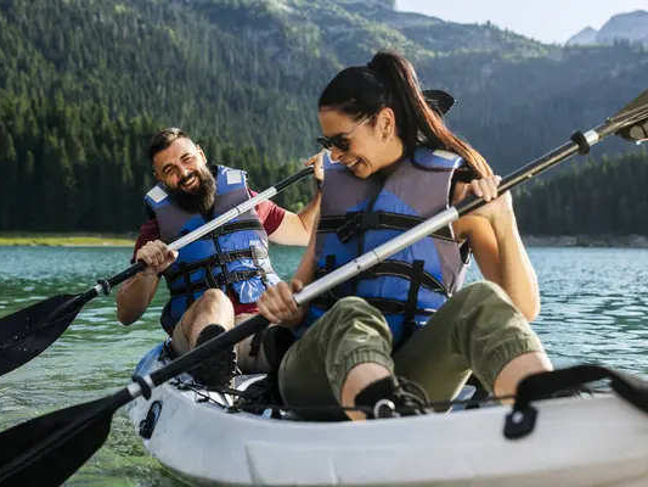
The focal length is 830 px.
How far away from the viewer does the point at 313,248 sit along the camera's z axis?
4110 mm

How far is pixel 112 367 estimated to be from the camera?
9.83 metres

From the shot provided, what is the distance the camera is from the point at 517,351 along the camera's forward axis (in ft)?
9.61

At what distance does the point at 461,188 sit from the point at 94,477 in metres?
2.96

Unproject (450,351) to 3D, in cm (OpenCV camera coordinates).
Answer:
(51, 43, 332)

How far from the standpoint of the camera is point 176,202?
627 cm

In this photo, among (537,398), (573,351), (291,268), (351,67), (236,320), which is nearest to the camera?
(537,398)

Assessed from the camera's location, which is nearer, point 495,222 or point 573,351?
point 495,222

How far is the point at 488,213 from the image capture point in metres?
3.70

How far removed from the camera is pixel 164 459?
4665 mm

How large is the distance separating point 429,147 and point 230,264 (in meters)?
2.53

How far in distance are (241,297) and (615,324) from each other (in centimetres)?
1182

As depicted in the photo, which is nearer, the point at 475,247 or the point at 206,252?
the point at 475,247

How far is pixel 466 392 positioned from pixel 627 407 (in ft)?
7.05

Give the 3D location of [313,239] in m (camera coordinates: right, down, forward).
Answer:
(-0.05, -0.02, 4.18)

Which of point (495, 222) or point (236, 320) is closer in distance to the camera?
point (495, 222)

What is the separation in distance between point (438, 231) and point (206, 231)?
2600 mm

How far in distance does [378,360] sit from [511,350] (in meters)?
0.47

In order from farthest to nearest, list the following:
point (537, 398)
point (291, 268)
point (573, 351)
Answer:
point (291, 268) → point (573, 351) → point (537, 398)

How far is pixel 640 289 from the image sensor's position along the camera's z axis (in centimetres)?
2749

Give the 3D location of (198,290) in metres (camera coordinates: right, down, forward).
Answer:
(-0.91, 0.34, 6.02)

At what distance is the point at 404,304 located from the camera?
3.68 m

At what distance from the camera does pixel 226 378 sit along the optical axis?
4.92 meters
